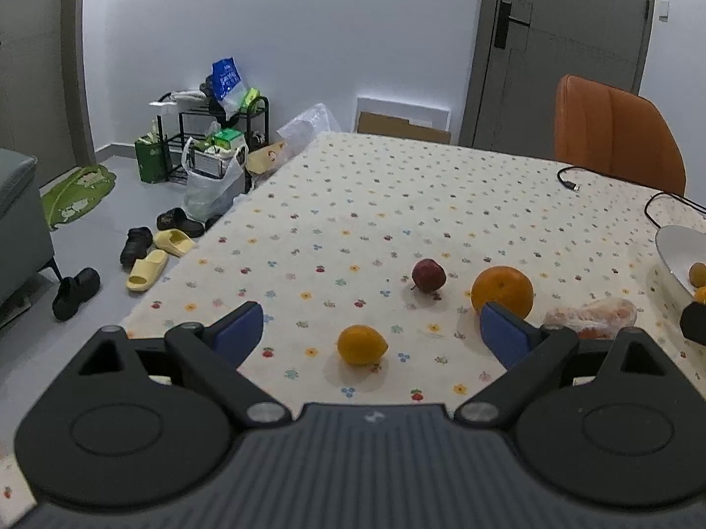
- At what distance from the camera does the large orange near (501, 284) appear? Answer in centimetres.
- approx. 22.4 cm
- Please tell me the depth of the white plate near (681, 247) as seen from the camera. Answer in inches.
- approx. 12.1 in
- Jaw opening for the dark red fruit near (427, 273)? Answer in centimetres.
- approx. 2.2 cm
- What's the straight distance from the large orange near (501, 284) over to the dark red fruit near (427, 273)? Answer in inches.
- approx. 2.1 in
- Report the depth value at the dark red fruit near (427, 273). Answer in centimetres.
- approx. 25.4 cm
